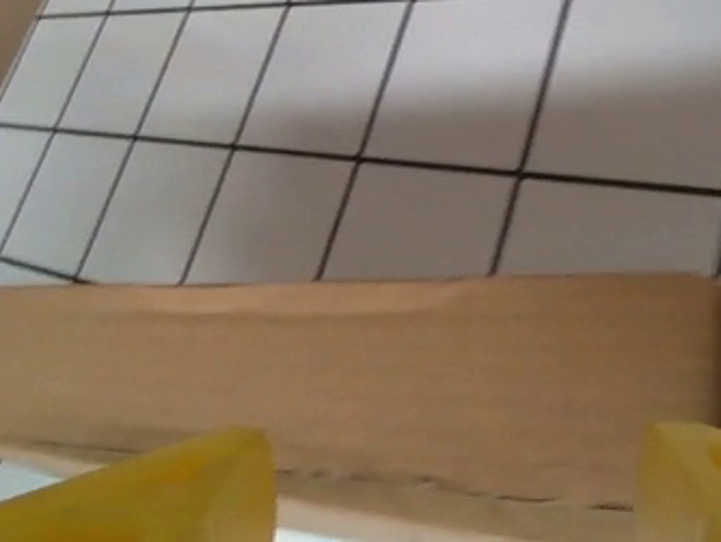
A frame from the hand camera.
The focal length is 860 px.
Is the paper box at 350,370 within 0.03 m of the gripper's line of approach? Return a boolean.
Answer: False
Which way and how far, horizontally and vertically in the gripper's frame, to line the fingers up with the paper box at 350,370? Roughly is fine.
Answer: Left 2 cm, down 6 cm
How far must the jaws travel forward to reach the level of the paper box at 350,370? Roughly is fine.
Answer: Around 9 cm
